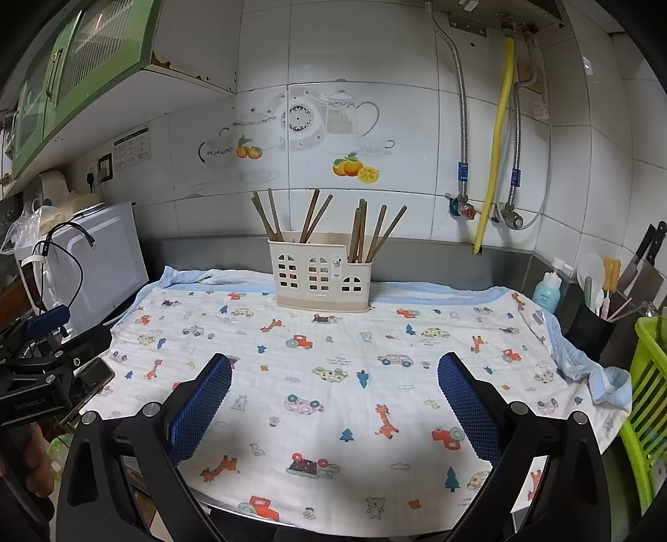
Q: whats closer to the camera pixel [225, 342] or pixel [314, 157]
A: pixel [225, 342]
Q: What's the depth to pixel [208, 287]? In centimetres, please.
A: 59.4 centimeters
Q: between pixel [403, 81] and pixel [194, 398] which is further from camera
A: pixel [403, 81]
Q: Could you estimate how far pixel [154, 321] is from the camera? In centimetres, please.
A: 45.9 centimeters
